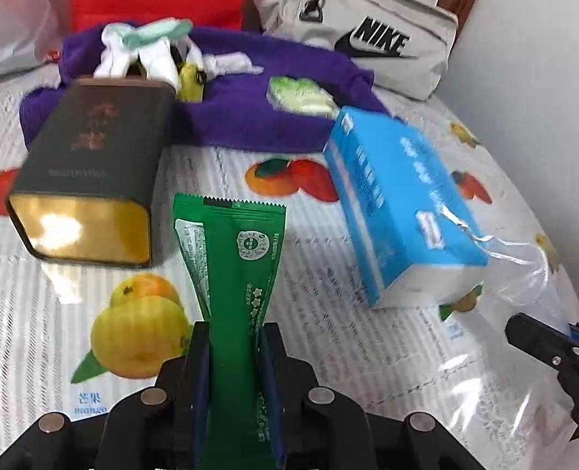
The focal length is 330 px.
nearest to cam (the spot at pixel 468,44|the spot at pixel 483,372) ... The spot at pixel 483,372.
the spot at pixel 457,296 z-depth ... 24 centimetres.
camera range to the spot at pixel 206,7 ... 34 centimetres.
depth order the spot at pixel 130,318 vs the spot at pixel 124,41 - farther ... The spot at pixel 124,41.
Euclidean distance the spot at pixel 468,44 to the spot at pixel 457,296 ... 66 centimetres.
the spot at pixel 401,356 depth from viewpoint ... 20 centimetres.
